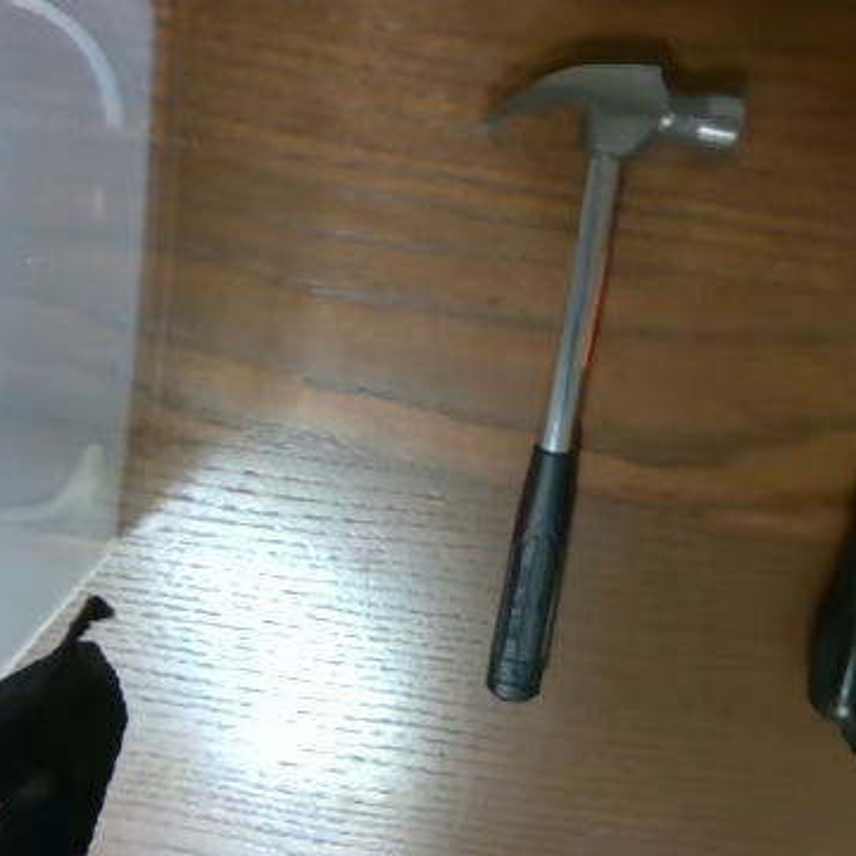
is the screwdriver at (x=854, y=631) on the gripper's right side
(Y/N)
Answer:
Y.
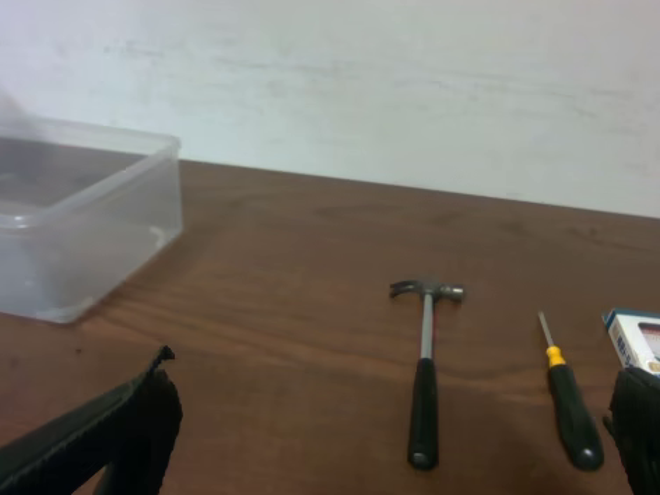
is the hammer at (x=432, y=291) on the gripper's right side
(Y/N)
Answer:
Y.
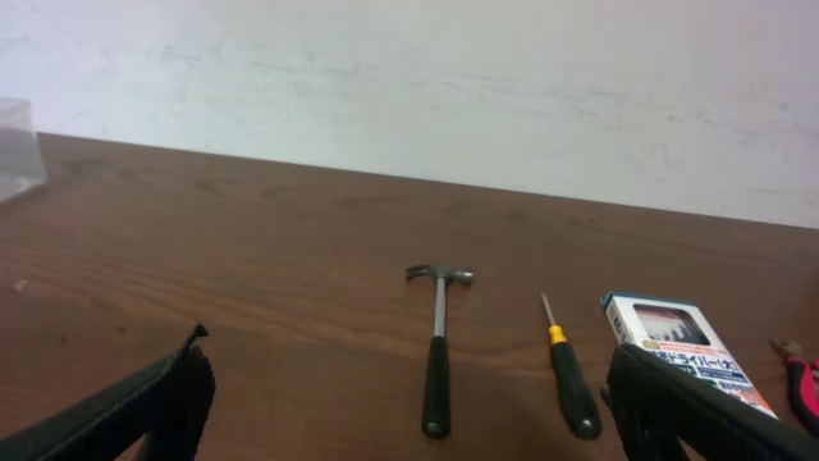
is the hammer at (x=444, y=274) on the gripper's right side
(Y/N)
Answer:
Y.
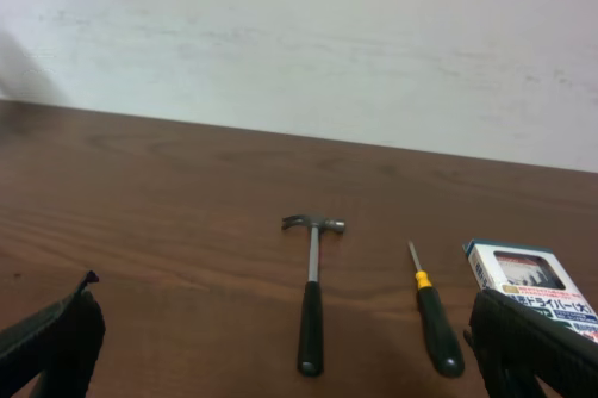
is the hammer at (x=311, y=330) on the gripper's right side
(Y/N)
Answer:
Y.
